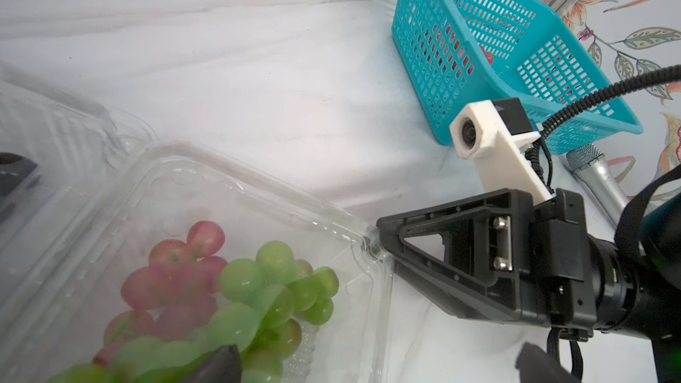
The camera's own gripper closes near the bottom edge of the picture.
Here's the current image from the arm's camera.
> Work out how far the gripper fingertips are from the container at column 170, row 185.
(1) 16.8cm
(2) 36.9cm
1
